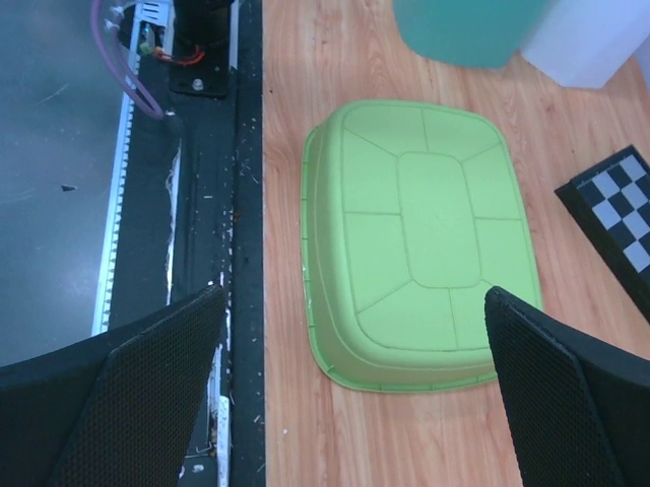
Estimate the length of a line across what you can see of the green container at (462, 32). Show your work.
True size ≈ 19.4 cm
Edges: (400, 33), (527, 33)
Size in the image = 527 − 400 = 127 px
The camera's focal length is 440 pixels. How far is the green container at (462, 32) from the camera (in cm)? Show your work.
Depth = focal length × true size / size in the image = 440 × 19.4 / 127 = 67.2 cm
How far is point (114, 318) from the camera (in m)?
0.43
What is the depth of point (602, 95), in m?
0.77
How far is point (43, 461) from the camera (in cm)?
6.9
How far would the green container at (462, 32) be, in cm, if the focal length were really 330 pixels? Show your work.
Depth = focal length × true size / size in the image = 330 × 19.4 / 127 = 50.4 cm
